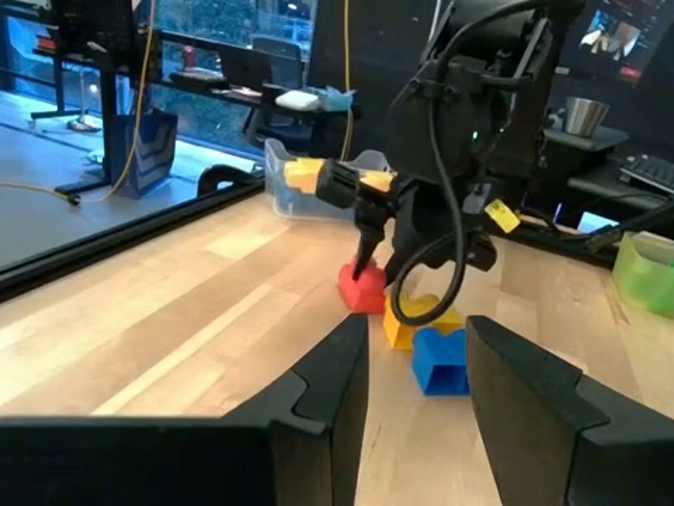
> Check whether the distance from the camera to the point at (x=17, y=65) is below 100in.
no
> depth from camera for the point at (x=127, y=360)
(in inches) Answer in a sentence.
The point at (x=127, y=360) sits 13.5in from the camera.
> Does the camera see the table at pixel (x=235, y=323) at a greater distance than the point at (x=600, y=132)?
no
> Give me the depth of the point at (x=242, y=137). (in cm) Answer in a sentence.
The camera sees the point at (x=242, y=137) at a depth of 347.3cm.
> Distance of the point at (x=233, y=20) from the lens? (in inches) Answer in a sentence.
The distance between the lens and the point at (x=233, y=20) is 128.2in.
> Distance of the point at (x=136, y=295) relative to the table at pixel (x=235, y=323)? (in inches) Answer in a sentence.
The table at pixel (x=235, y=323) and the point at (x=136, y=295) are 3.7in apart.
